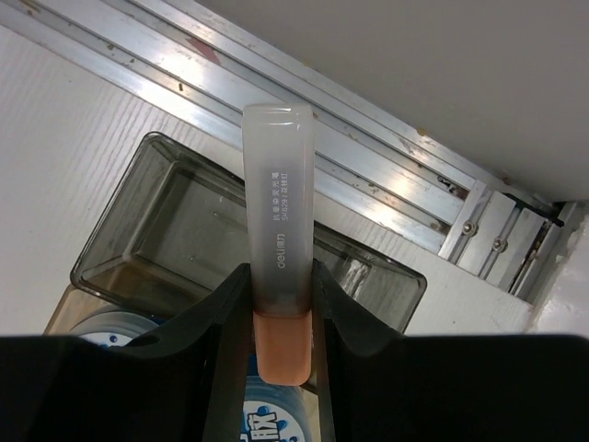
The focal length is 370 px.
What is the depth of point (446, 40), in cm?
17.9
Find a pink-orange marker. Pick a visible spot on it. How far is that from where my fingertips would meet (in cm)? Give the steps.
Where the fingertips would meet: at (283, 270), depth ≈ 14.9 cm
Pink-orange marker: at (279, 149), depth ≈ 11.3 cm
Forward = object depth − fingertip depth = 11.3 − 14.9 = -3.6 cm
Right of the fingertips ≈ 0.0 cm
Down from the fingertips ≈ -4.2 cm
Straight-line distance = √(forward² + right² + down²) = √((-3.6)² + 0.0² + (-4.2)²) = 5.5 cm
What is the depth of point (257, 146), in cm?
11.3
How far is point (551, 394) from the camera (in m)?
0.031
